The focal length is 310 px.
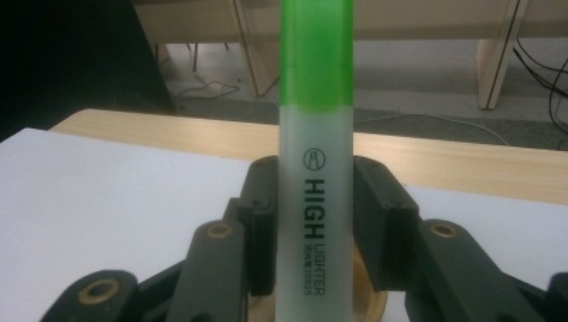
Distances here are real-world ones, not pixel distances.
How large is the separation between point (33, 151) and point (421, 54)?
1.95 metres

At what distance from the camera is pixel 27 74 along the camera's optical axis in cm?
90.1

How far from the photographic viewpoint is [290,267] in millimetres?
83

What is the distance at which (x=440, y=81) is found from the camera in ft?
5.26

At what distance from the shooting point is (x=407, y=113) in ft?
4.74

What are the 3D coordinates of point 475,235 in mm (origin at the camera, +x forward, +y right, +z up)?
(236, 150, -58)

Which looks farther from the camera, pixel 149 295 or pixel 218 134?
pixel 218 134

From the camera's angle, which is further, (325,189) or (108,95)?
(108,95)

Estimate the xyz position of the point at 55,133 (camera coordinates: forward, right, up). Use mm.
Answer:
(476, -352, 43)

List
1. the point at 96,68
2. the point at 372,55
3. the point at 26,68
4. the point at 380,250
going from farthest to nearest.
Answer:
the point at 372,55 > the point at 96,68 > the point at 26,68 > the point at 380,250

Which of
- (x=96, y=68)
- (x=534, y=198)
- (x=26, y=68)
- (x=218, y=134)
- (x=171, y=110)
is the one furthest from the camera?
(x=171, y=110)

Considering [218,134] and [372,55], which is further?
[372,55]

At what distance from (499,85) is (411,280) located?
5.237 feet

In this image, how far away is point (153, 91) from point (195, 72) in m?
0.94

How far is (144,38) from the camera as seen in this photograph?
1.20 m

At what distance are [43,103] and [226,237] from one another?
3.810 feet

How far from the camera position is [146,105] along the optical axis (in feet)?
4.17

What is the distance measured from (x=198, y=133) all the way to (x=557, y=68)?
1.97 metres

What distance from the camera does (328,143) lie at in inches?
3.24

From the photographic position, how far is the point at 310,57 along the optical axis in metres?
0.08

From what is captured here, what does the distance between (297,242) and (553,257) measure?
233mm

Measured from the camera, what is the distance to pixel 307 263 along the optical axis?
0.08 m

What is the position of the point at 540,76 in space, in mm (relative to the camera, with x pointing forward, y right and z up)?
(1503, 1280, 419)
